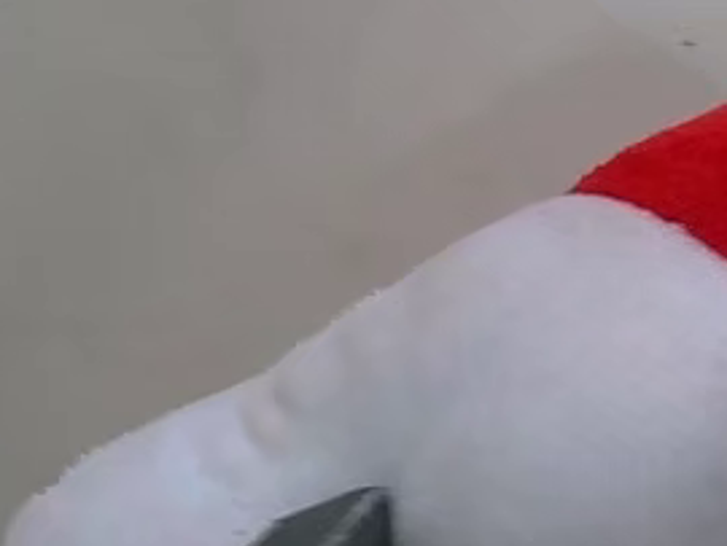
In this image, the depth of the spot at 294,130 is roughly 16.1 cm.
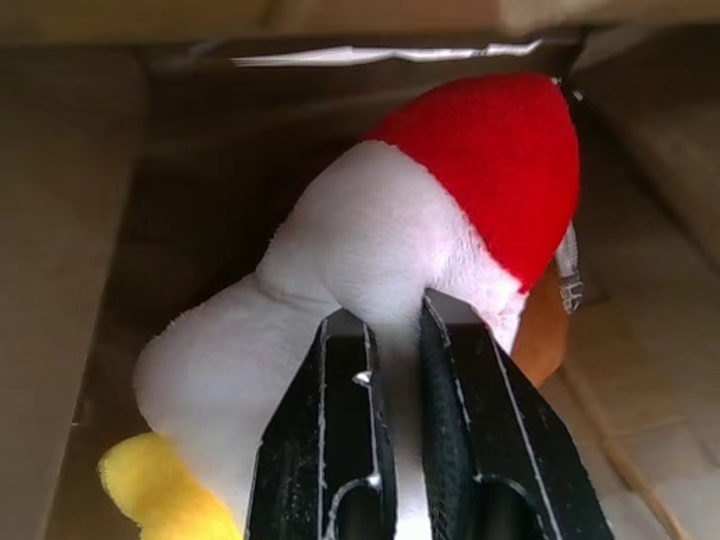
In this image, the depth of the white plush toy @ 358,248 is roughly 9.6 cm.
